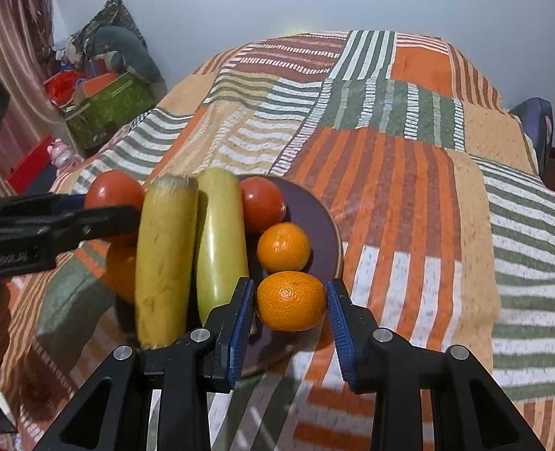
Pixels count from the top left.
the small mandarin at x=284, y=248 distance from viewpoint = 17.2 cm
more distant: the point at x=392, y=327 or the green box at x=106, y=113 = the green box at x=106, y=113
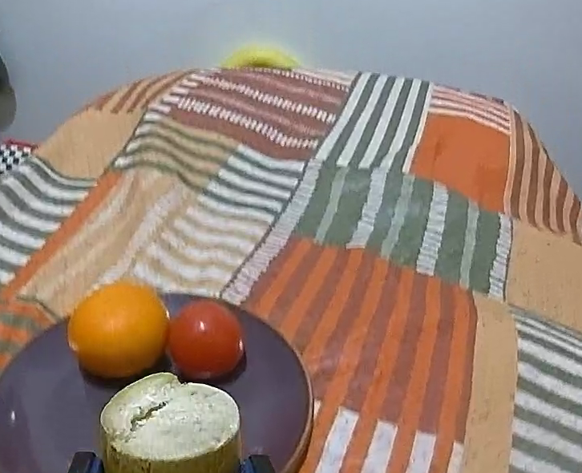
the point at x=99, y=229 distance from viewpoint = 42.7 cm
more distant: the point at x=196, y=173 or the point at x=567, y=403 = the point at x=196, y=173
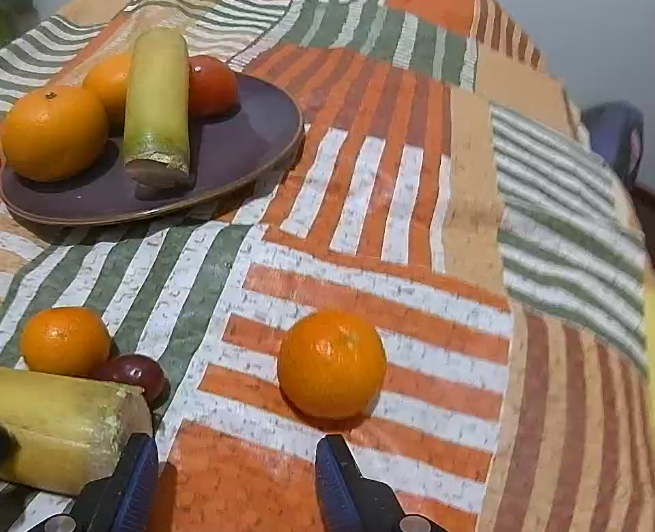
the tomato at x=213, y=85 distance from viewpoint = 25.6 cm
more distant: the purple plate at x=246, y=125 or the striped patchwork cloth at x=383, y=234 = the purple plate
